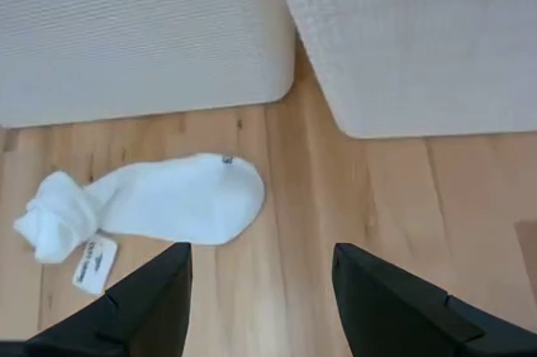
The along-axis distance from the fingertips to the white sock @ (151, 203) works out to 0.245 m.
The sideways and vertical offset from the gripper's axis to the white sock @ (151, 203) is 0.079 m to the left and 0.080 m down.
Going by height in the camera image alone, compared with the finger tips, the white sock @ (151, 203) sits higher.
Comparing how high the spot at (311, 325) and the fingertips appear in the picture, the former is lower.
